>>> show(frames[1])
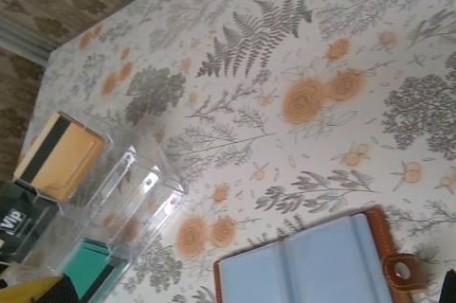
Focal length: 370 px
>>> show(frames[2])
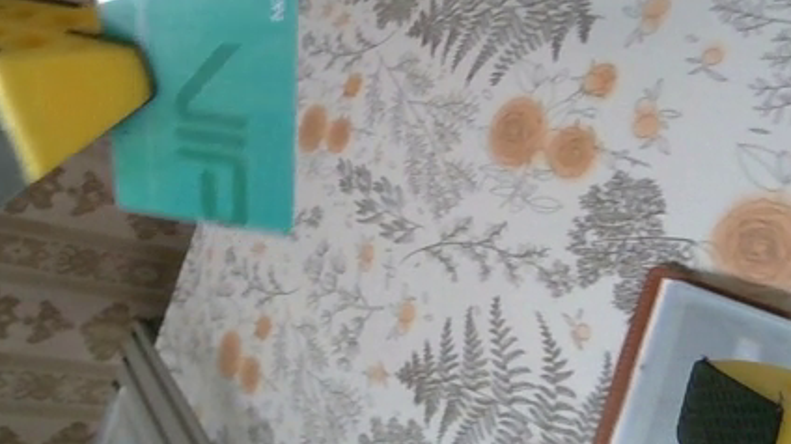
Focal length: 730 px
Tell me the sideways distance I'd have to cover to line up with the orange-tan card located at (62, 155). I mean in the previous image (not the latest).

Left: 19.6 centimeters.

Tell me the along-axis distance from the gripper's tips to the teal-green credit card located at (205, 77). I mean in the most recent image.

10.8 centimeters.

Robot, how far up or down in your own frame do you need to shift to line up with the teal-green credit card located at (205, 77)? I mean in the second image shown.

Up: 0.2 centimeters.

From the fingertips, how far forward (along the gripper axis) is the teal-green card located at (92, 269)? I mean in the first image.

23.7 centimeters.

